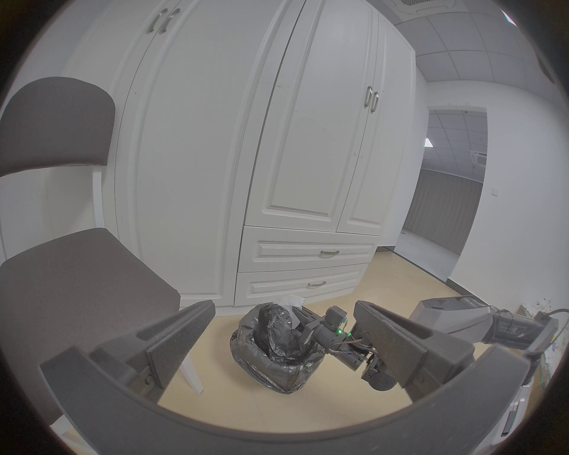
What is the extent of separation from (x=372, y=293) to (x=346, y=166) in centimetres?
96.8

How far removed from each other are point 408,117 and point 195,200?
3.625 feet

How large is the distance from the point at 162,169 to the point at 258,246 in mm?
380

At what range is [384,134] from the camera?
0.56 meters

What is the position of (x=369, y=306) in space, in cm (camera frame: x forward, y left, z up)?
(7.6, -4.9, -4.6)

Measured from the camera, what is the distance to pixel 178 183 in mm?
355

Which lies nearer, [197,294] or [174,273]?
[174,273]

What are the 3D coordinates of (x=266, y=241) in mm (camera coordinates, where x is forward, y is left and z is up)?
(532, 62, -49)

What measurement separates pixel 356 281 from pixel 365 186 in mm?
621

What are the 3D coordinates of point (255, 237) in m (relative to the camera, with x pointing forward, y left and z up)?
(0.509, 0.097, -0.033)

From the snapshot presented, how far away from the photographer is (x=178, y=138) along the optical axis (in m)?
0.31

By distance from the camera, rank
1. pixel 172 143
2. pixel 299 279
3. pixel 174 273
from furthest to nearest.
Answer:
pixel 299 279 → pixel 174 273 → pixel 172 143

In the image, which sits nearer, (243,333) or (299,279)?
(243,333)

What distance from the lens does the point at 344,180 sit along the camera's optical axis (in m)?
0.57

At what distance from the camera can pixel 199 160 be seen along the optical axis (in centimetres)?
35.6

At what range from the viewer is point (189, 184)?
36.8 centimetres

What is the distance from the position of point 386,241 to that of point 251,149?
2.23m

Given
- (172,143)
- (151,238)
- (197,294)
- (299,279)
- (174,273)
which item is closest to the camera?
(172,143)

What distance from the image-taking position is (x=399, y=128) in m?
0.59

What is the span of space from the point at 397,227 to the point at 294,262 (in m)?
2.11

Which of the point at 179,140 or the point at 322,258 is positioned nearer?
the point at 179,140

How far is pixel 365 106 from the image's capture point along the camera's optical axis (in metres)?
0.47

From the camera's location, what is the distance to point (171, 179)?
34.2 centimetres
